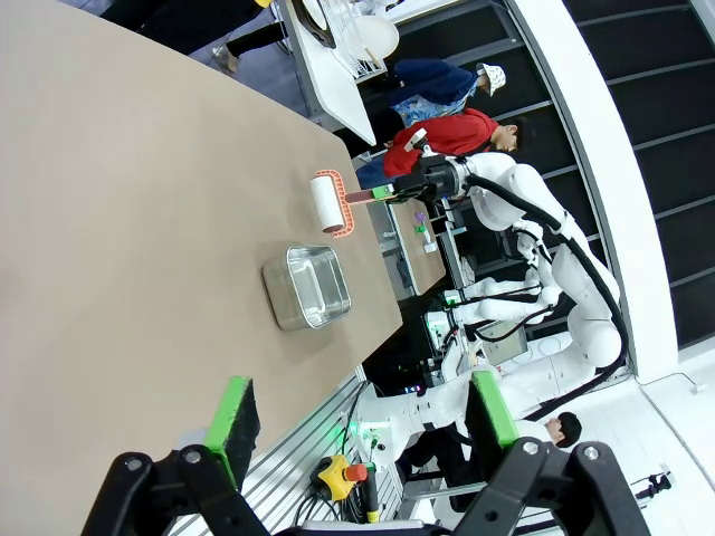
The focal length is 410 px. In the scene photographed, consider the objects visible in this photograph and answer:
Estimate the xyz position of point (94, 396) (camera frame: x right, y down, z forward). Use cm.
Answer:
(-22.6, 10.6, 28.8)

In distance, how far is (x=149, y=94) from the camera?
448mm

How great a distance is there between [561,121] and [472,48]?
4.265 ft

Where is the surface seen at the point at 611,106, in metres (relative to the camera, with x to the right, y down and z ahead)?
(2.713, -1.782, 3.454)

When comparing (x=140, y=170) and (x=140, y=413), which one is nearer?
(x=140, y=413)

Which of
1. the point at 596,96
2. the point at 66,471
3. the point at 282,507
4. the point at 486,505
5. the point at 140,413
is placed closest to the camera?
the point at 486,505

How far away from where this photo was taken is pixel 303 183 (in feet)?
2.712

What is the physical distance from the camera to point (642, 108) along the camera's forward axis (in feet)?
10.989

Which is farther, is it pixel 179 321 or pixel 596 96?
pixel 596 96

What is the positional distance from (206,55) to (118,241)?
7.639ft

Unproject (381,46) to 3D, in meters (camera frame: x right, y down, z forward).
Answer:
(0.122, -1.093, 1.734)

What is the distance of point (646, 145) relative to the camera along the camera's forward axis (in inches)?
133.31

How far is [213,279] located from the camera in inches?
19.28

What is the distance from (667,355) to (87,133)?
511.9cm

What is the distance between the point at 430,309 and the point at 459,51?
3411mm

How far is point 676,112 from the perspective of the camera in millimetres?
3200

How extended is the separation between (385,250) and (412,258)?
18.3 centimetres

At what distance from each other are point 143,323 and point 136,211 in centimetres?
12.3

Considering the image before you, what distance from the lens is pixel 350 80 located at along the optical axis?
1.597m

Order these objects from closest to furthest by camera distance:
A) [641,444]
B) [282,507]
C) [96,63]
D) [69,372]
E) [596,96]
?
[69,372]
[96,63]
[282,507]
[641,444]
[596,96]

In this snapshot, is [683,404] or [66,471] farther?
[683,404]

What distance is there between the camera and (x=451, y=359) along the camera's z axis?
229.1 cm

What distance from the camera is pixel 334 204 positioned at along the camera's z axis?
2.422ft
